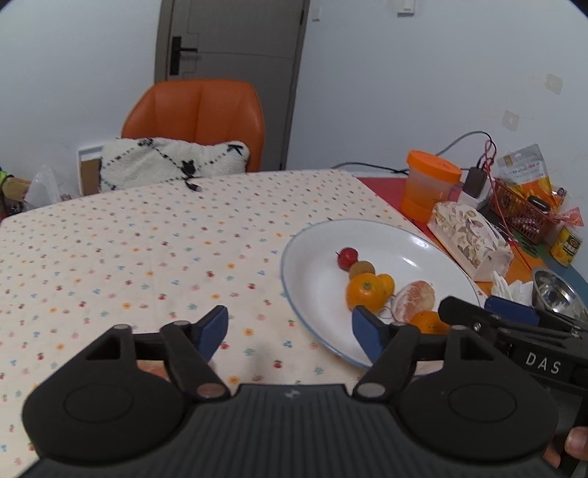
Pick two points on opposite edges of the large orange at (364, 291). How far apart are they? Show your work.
Actual span ≈ 3.6 cm
Opposite edges: (346, 290), (386, 294)
Span in the image = √((386 - 346)² + (294 - 290)²) = 40 px
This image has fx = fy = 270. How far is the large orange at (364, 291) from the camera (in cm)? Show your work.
Distance from the camera = focal length · actual span / span in the image = 270 · 3.6 / 40 = 24.3 cm
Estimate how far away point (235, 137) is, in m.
0.778
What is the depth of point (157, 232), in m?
0.315
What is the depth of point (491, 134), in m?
0.620
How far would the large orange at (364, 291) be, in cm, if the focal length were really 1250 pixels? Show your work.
Distance from the camera = focal length · actual span / span in the image = 1250 · 3.6 / 40 = 112.5 cm
